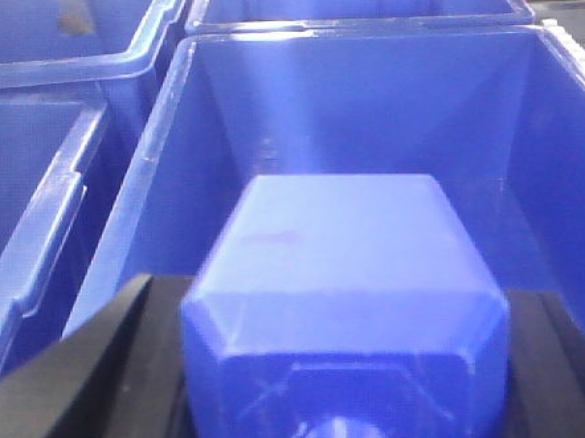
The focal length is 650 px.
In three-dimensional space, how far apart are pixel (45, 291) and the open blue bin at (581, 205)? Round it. Close to 0.39 meters.
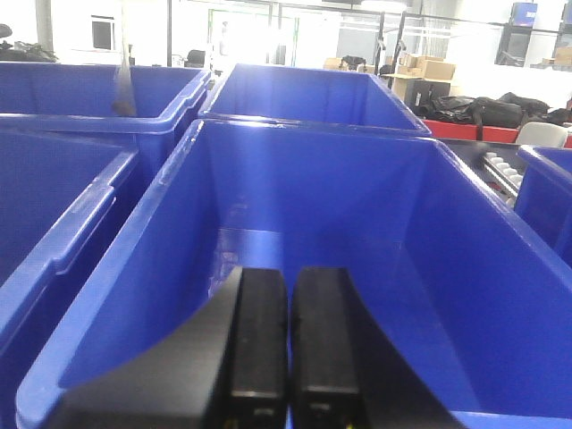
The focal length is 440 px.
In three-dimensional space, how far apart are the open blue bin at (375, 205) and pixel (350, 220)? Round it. Close to 0.04 meters.
